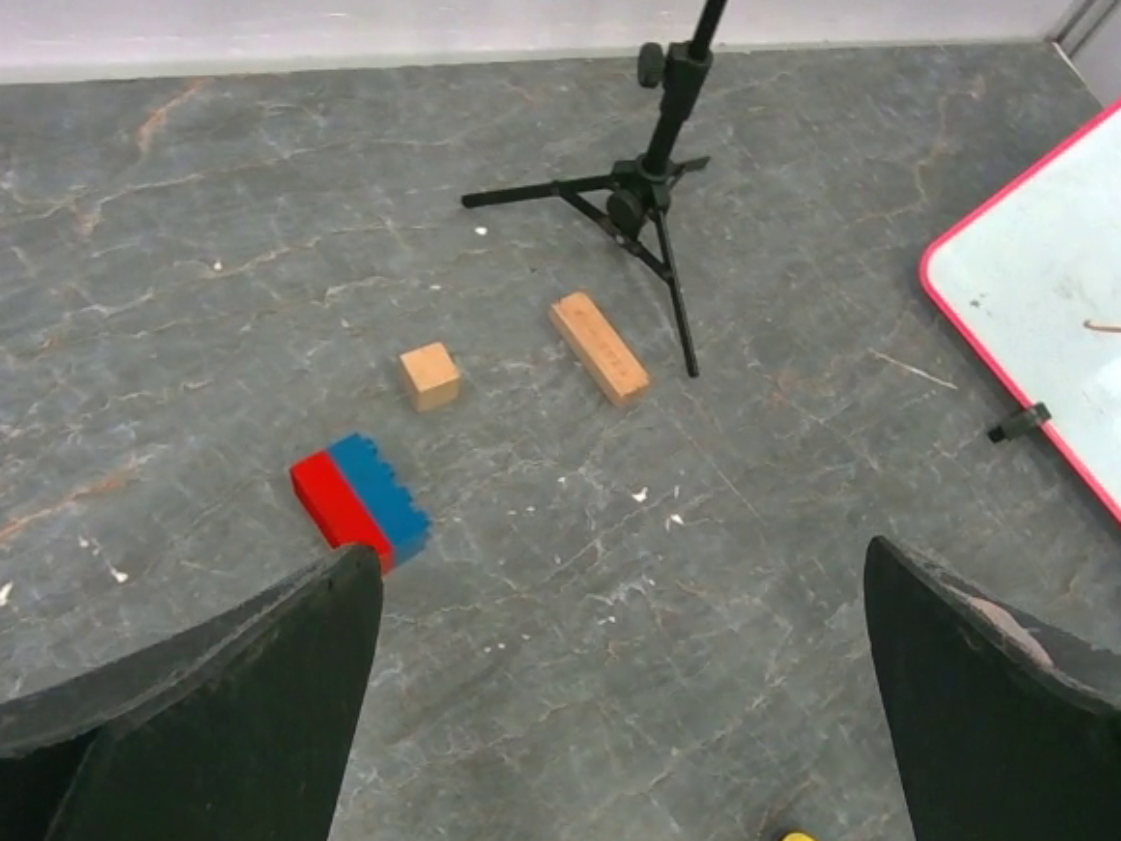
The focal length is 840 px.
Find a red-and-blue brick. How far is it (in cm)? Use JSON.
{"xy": [358, 501], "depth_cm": 41.1}
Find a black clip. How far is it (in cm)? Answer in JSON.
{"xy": [1029, 418], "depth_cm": 55.9}
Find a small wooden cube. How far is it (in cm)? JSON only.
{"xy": [426, 364], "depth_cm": 45.9}
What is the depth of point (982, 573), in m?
0.526
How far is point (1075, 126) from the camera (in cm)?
76.9
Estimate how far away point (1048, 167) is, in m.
0.571
